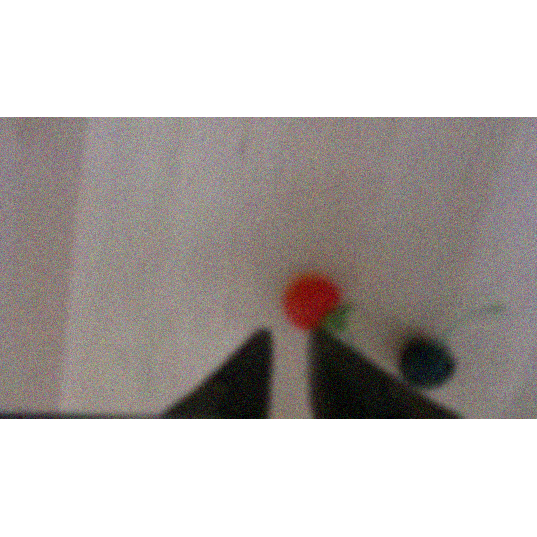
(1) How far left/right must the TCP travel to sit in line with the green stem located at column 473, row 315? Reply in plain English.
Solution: Probably 0.095 m to the right.
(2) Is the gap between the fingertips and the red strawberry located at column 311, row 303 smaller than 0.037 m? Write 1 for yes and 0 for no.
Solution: 0
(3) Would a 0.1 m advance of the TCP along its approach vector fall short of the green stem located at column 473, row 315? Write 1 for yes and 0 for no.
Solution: 0
